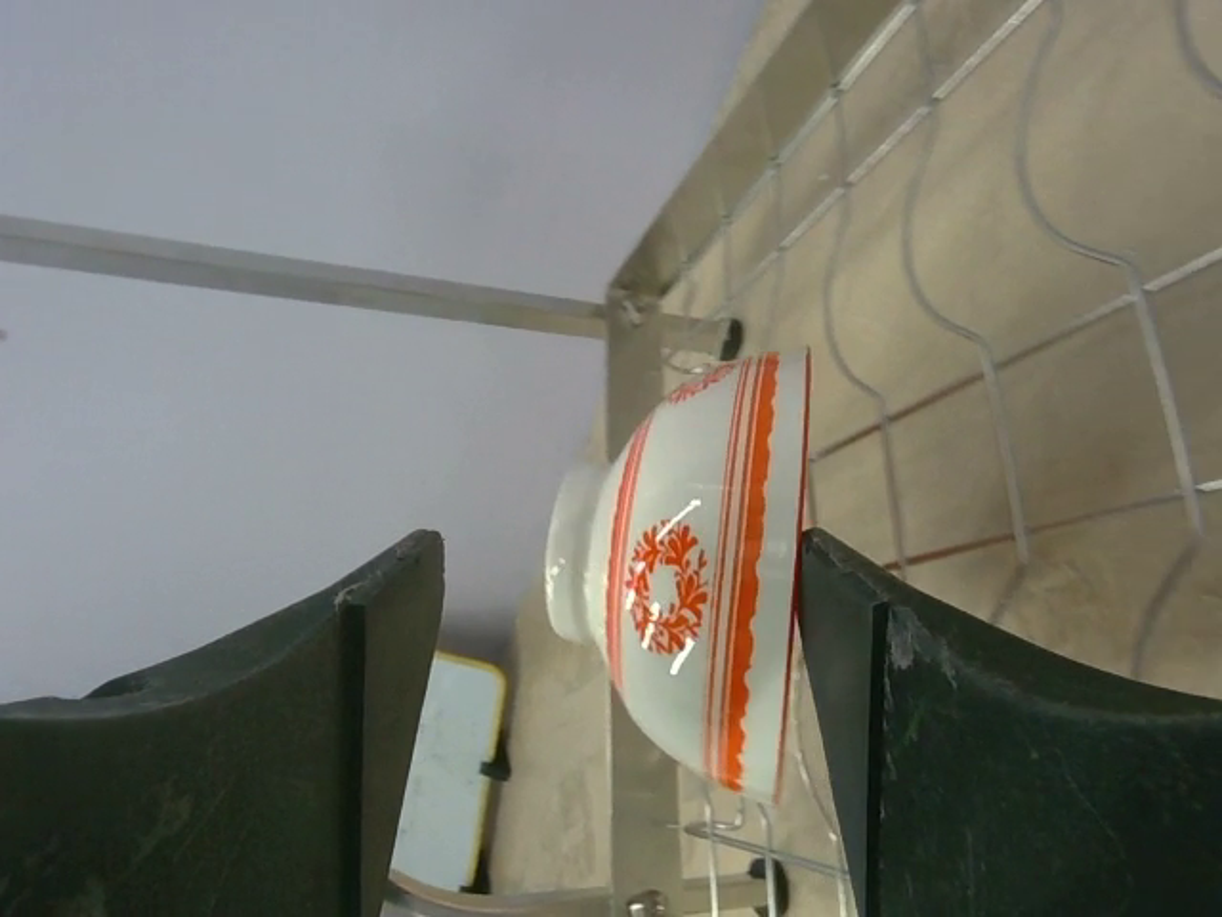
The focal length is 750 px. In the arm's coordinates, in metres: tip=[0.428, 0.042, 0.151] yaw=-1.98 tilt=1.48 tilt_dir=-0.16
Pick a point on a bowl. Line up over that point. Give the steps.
Bowl: at (673, 539)
Spot straight below the gripper: (622, 548)
Offset right in the image ≈ 0.012 m
Offset up in the image ≈ -0.002 m
Image right, in the arm's axes = (cos(yaw), sin(yaw)) = (cos(-1.98), sin(-1.98)) = (-0.398, -0.917)
Image up, in the arm's axes = (-sin(yaw), cos(yaw)) = (0.917, -0.398)
Move = offset right × image right + offset up × image up = 0.012 × (-0.398, -0.917) + (-0.002) × (0.917, -0.398) = (-0.007, -0.010) m
Goal = tip + move = (0.428, 0.042) + (-0.007, -0.010) = (0.421, 0.032) m
Distance to move = √((-0.007)² + (-0.010)²) = 0.012 m
Lined up to begin with (within 0.02 m)? 0.012 < 0.02, so yes
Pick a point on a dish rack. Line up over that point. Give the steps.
Dish rack: at (957, 195)
Spot straight below the gripper: (622, 548)
Offset right in the image ≈ -0.013 m, after correcting for the viewing angle (in raw pixels, the point is right of the landing spot)
Offset up in the image ≈ 0.144 m
Image right, in the arm's axes = (cos(yaw), sin(yaw)) = (cos(-1.98), sin(-1.98)) = (-0.398, -0.917)
Image up, in the arm's axes = (-sin(yaw), cos(yaw)) = (0.917, -0.398)
Move = offset right × image right + offset up × image up = -0.013 × (-0.398, -0.917) + 0.144 × (0.917, -0.398) = (0.137, -0.045) m
Goal = tip + move = (0.428, 0.042) + (0.137, -0.045) = (0.565, -0.003) m
Distance to move = √(0.137² + (-0.045)²) = 0.144 m
Lined up to begin with (within 0.02 m)? 0.144 ≥ 0.02, so no
